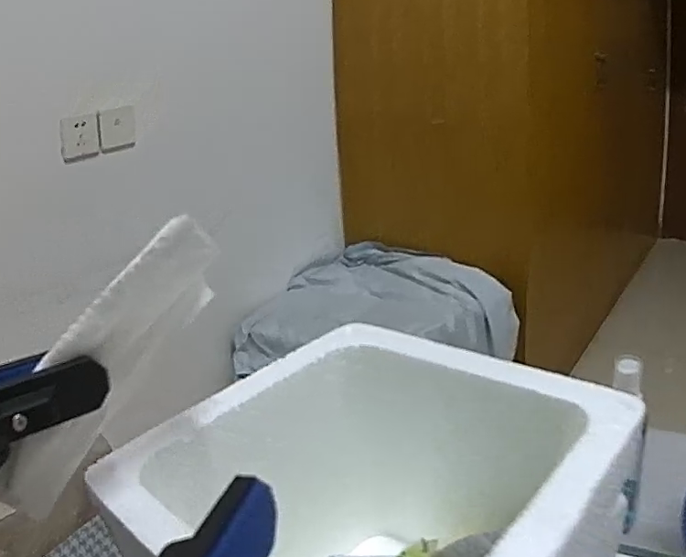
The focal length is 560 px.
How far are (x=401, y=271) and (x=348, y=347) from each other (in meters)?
1.217

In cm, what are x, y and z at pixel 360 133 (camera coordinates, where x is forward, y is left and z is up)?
(157.4, -4.0, 41.2)

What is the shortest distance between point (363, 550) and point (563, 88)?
145.0cm

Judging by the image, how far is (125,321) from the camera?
0.186 metres

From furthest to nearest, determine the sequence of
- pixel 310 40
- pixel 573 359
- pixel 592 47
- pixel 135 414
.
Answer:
pixel 573 359, pixel 592 47, pixel 310 40, pixel 135 414

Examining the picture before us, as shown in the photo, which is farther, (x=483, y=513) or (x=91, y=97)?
(x=91, y=97)

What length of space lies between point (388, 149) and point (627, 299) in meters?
1.634

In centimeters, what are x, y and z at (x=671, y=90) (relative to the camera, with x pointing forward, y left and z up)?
(302.2, -203.5, 128.3)

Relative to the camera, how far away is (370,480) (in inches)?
12.20

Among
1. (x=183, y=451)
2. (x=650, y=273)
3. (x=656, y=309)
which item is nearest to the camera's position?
(x=183, y=451)

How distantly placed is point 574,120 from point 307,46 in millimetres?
824

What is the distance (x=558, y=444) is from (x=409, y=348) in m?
0.089

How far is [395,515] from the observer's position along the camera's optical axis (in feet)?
1.026

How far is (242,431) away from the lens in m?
0.250

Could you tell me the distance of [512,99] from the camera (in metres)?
1.261

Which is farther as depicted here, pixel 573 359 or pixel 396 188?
pixel 573 359

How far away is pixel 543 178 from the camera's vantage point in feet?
4.614

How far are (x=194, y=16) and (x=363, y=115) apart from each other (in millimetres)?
583

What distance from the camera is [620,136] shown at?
2.079m

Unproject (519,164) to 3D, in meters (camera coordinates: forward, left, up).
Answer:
(1.308, -0.421, 0.286)

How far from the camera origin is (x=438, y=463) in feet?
0.901

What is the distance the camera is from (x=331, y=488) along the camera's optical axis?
11.64 inches

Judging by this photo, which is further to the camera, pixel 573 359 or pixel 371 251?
pixel 573 359
